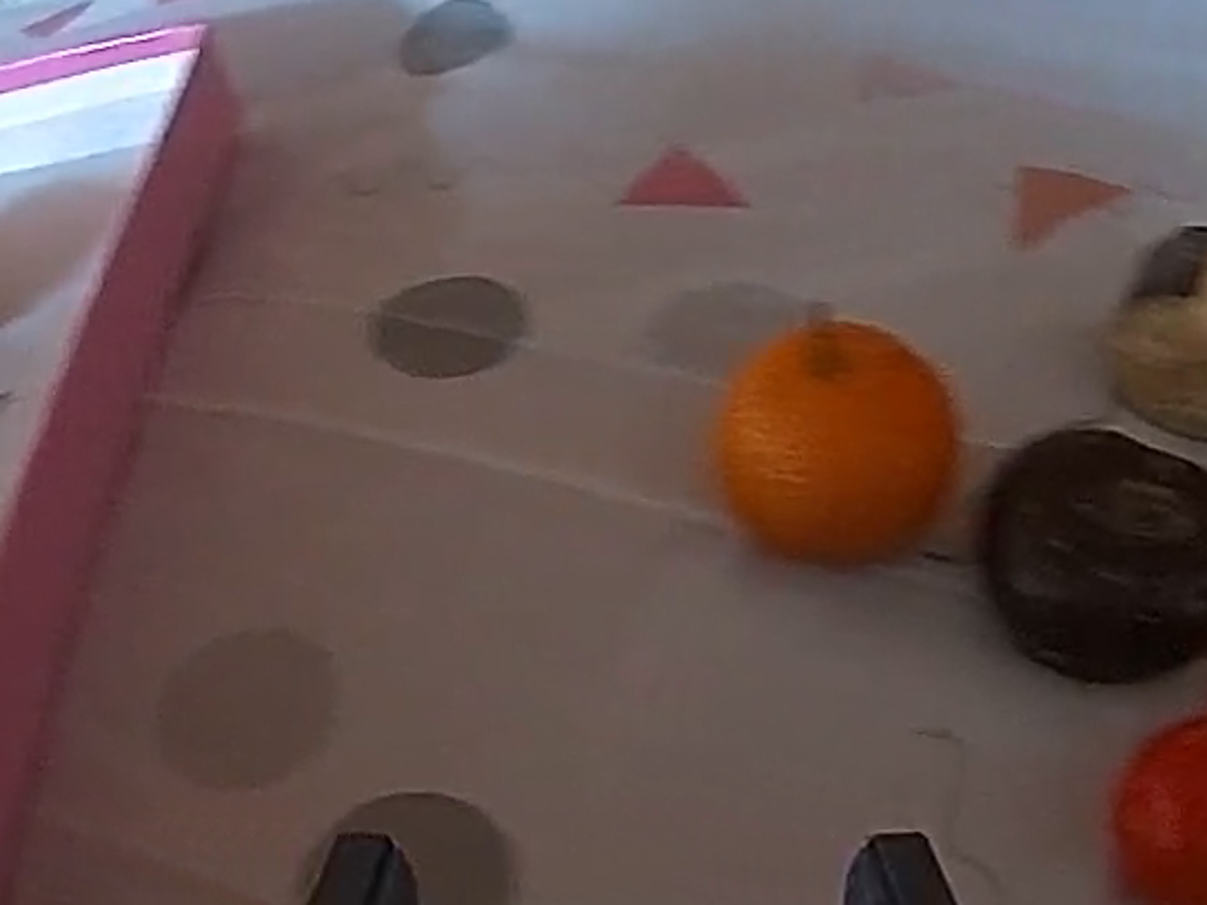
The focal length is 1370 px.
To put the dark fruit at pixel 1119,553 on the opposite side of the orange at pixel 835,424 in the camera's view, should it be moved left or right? Left.
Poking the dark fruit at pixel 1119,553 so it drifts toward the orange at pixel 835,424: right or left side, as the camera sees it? Right.
